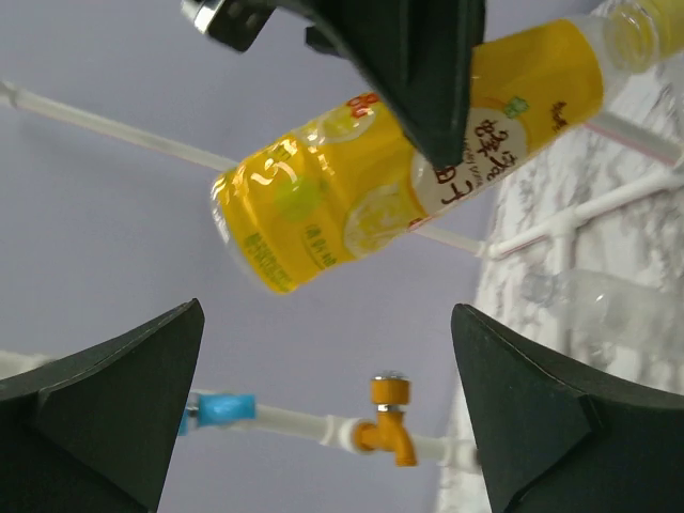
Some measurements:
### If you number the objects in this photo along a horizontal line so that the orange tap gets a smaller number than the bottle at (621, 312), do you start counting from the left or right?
left

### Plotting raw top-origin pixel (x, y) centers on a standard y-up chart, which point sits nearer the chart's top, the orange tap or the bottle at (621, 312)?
the orange tap

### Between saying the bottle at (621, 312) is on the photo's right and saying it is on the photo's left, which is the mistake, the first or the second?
the second

